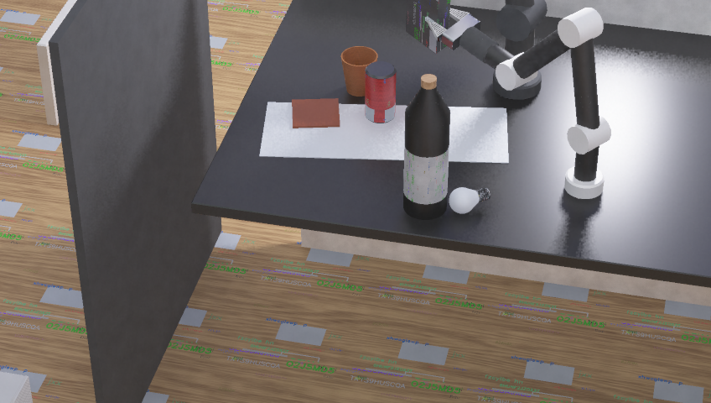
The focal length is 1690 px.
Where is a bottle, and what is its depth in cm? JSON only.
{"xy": [426, 152], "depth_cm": 328.9}
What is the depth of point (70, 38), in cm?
332.0
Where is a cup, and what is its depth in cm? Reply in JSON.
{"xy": [356, 68], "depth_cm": 368.0}
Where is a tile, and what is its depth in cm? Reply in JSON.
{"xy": [315, 113], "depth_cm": 367.5}
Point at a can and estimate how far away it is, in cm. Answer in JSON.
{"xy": [380, 92], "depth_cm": 360.0}
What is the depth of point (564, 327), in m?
4.352
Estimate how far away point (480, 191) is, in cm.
340.7
